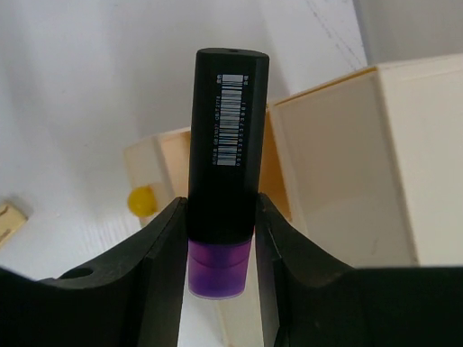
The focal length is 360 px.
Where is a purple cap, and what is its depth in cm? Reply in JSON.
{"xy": [218, 266], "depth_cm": 13.9}
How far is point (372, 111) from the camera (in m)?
0.161
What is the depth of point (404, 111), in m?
0.161
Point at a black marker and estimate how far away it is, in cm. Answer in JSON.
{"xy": [230, 88], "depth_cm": 11.5}
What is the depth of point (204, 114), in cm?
11.9
